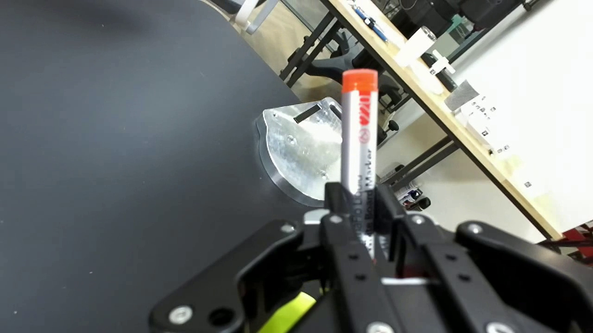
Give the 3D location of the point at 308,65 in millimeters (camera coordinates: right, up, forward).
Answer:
(58, 604, 2003)

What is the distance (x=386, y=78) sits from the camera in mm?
2584

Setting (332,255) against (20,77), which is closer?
(332,255)

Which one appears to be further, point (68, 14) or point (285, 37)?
point (285, 37)

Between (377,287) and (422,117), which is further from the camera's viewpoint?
(422,117)

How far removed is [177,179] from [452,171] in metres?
2.001

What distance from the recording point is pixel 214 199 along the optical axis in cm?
37.5

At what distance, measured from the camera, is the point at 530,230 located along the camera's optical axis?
1.942 m

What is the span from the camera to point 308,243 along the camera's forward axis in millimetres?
120

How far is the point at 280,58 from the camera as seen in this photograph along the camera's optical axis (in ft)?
7.724

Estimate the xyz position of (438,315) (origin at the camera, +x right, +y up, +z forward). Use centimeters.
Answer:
(3.4, -3.6, 8.4)

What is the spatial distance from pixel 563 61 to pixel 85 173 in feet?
7.166

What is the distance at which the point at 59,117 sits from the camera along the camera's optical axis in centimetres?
31.8

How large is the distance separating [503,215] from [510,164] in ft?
1.749

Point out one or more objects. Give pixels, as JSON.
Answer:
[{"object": "cup", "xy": [289, 315]}]

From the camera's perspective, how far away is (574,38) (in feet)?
5.589

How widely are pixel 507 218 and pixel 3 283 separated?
7.446 ft

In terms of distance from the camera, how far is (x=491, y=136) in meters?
1.486
